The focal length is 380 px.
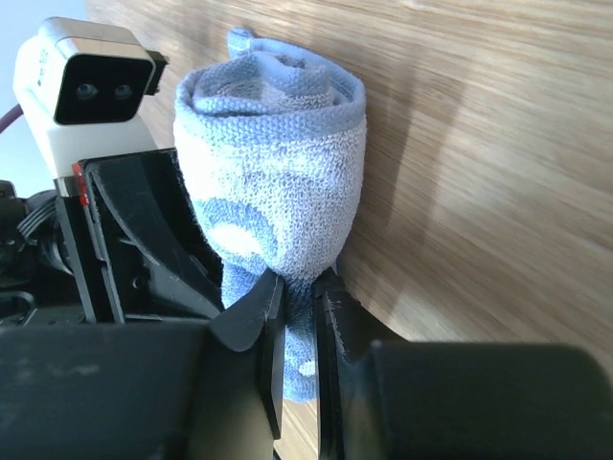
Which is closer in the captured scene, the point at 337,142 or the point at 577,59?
the point at 577,59

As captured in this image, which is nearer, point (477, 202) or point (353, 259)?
point (477, 202)

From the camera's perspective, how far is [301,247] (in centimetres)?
11.2

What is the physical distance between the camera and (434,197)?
4.46 inches

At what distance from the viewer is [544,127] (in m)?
0.084

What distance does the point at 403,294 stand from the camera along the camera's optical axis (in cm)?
13.4

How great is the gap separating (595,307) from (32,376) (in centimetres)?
10.4

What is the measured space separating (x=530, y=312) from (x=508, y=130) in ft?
0.156

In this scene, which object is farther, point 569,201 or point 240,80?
point 240,80

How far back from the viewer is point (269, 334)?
8.0 cm

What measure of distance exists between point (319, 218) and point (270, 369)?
0.048m

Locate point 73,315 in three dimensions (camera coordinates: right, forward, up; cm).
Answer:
(-16.7, 26.4, -6.1)

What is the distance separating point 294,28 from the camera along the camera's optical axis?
0.481 feet

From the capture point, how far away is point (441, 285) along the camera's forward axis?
0.392ft

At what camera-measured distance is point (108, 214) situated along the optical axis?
0.574 feet

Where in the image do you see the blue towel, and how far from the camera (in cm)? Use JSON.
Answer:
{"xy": [278, 154], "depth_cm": 9.9}

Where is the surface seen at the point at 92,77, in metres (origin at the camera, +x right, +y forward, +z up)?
(-0.096, 0.165, 0.068)

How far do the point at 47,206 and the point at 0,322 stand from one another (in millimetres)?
90
